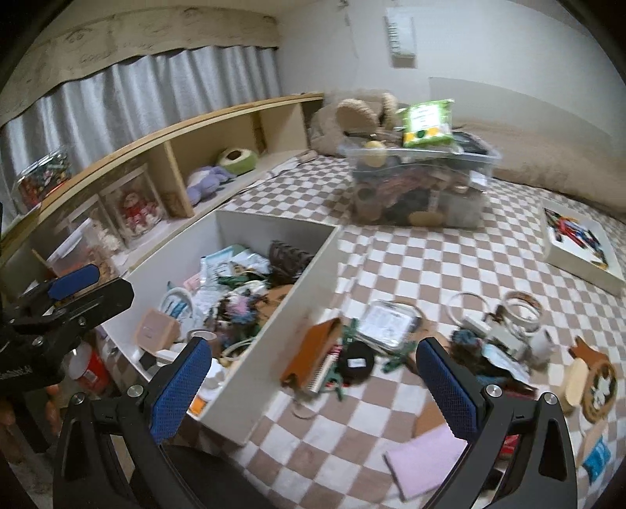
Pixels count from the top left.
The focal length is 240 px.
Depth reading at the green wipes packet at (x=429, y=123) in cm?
39.4 centimeters
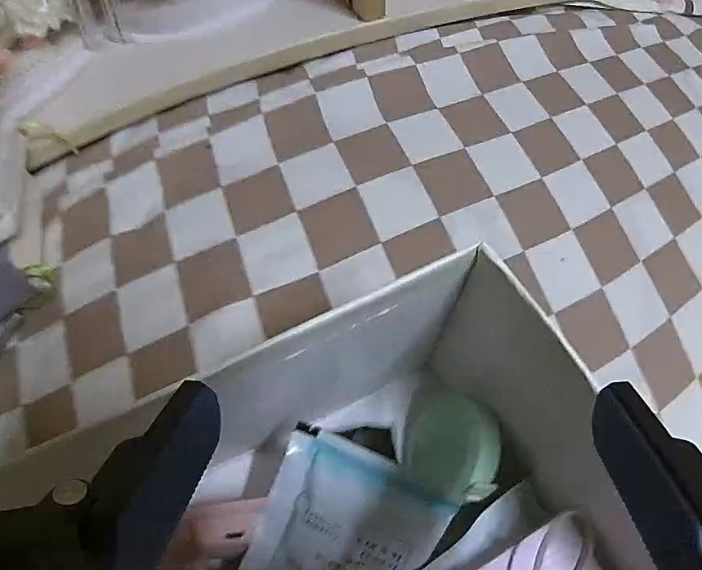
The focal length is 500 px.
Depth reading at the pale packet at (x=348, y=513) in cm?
17.3 centimeters
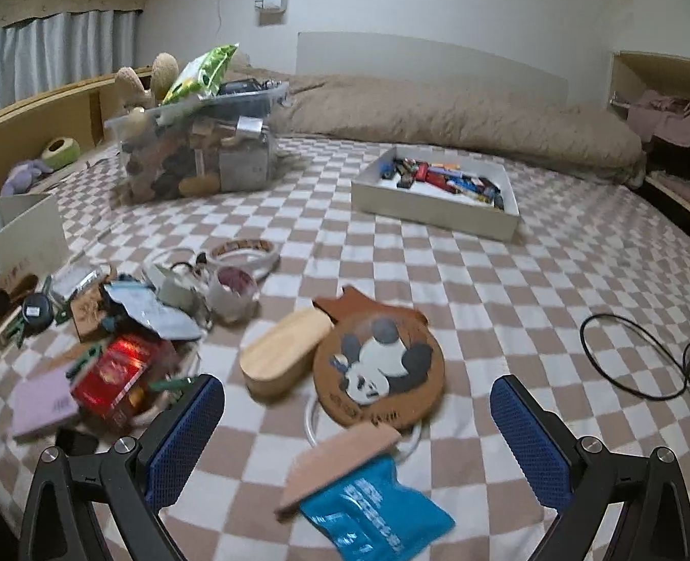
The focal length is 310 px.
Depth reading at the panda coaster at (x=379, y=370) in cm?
21.8 centimeters
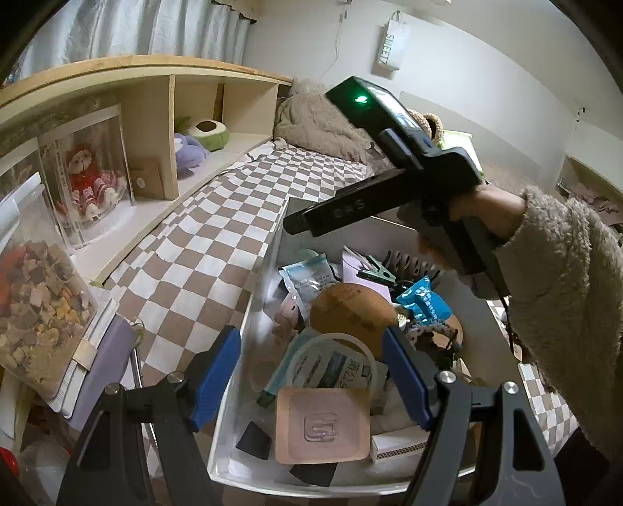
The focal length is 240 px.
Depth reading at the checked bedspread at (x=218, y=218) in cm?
42.6 centimeters
